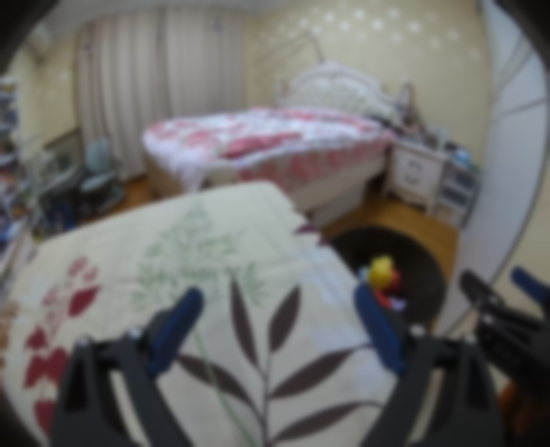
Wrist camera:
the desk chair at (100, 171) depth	1.74 m
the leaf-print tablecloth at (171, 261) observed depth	0.28 m
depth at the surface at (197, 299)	0.11 m
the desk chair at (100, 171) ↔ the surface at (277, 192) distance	2.49 m
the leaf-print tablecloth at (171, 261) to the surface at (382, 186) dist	2.11 m
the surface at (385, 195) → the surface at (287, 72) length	2.24 m
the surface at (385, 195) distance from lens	1.83 m
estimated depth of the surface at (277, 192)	0.47 m
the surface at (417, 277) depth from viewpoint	0.39 m
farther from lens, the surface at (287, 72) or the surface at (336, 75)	the surface at (287, 72)
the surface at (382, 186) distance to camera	1.92 m
